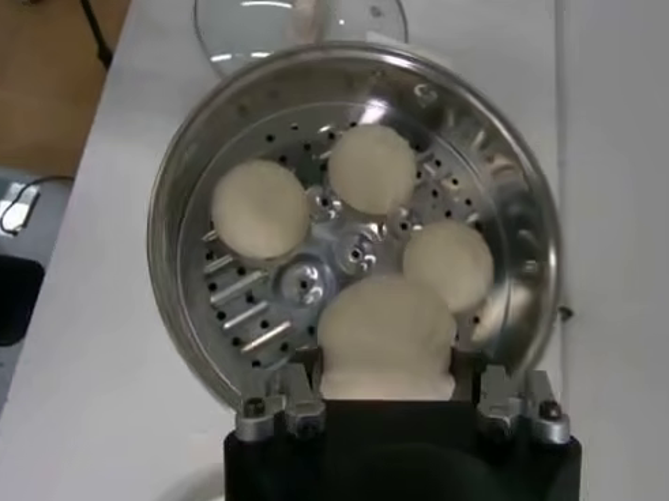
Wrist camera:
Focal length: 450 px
### What is the direct line distance between the steamer at x=185, y=177 and the spot at x=209, y=270 in millimeters?
approximately 73 millimetres

### What's the depth of the steamer at x=185, y=177 in this frame in millimeters?
approximately 337 millimetres

### Estimate the distance from the camera to the spot at x=597, y=259. Answer in millimeters.
approximately 527 millimetres

### How far is the spot at x=630, y=143 from me, looking through this camera in millimeters?
approximately 529 millimetres

### Is the spot at x=209, y=270 or the spot at x=128, y=128 the nearer one?
the spot at x=209, y=270

### Say whether the spot at x=138, y=376 is located less than 200 millimetres from the camera that shot this.
no

